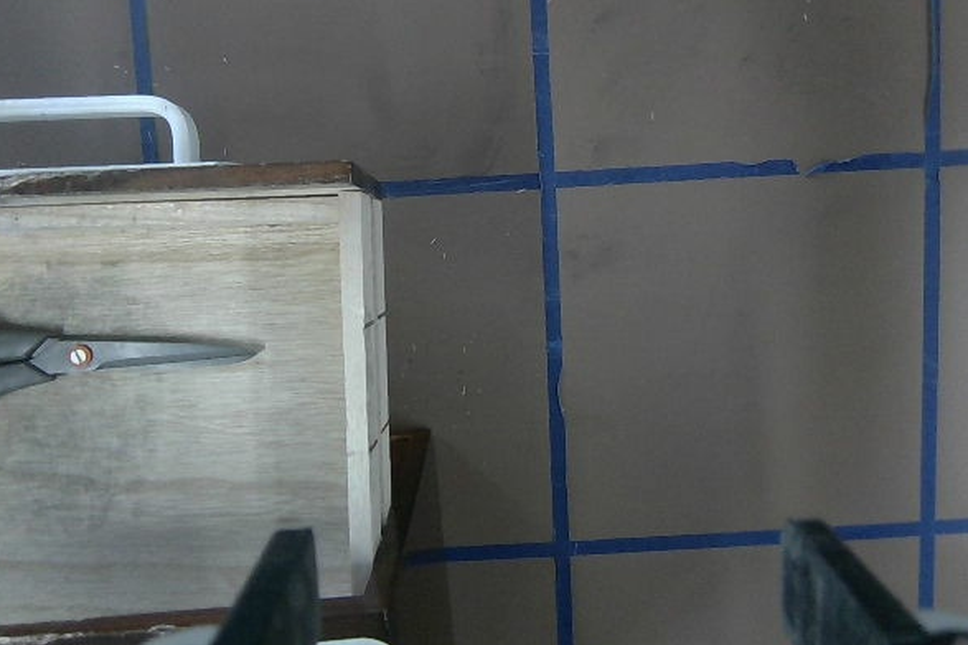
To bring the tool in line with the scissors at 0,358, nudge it left.
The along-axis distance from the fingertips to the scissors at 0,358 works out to nineteen centimetres.
